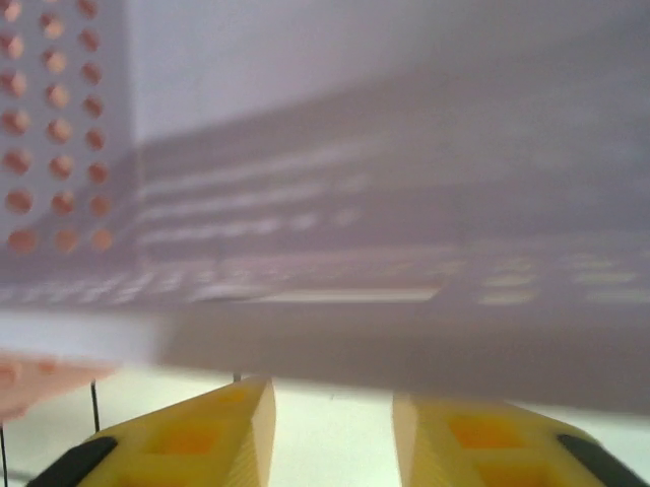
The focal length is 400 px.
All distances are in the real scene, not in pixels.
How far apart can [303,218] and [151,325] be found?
0.084 m

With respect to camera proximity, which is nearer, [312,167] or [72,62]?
[312,167]

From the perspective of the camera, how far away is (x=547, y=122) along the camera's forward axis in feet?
0.379

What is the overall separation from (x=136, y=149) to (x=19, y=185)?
0.175 ft

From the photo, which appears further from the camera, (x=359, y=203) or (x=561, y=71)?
(x=359, y=203)

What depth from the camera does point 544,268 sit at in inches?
4.62

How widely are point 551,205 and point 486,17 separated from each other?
0.200 feet

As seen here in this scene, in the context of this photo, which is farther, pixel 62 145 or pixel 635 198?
pixel 62 145

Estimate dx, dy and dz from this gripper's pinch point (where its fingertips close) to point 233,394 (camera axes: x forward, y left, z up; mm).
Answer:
(-14, 20, 5)

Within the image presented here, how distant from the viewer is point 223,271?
0.564ft

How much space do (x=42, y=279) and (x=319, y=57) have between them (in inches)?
5.42

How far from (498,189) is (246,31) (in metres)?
0.118

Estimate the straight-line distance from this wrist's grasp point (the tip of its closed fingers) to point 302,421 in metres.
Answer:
0.074

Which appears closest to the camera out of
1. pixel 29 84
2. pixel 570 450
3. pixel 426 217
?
pixel 570 450

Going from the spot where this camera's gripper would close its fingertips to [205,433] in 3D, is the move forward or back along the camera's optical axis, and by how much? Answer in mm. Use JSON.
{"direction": "back", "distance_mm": 24}

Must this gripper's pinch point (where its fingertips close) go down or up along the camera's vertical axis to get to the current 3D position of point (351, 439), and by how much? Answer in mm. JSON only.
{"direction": "down", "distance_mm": 37}

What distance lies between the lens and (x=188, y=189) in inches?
7.06

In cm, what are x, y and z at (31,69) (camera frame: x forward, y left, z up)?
(15.9, 11.7, 7.1)

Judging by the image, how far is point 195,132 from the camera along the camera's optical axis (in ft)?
0.579

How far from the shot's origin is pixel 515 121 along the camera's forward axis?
120 mm

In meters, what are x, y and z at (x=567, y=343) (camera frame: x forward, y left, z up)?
(0.056, -0.034, -0.013)

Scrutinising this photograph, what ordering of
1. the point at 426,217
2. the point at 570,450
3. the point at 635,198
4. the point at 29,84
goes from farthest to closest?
1. the point at 29,84
2. the point at 426,217
3. the point at 635,198
4. the point at 570,450

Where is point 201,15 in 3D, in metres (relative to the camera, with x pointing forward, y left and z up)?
(0.173, 0.054, 0.101)

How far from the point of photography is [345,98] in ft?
0.473

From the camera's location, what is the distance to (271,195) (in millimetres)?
160

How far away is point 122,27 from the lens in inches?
7.53

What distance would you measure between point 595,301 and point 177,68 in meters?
0.185
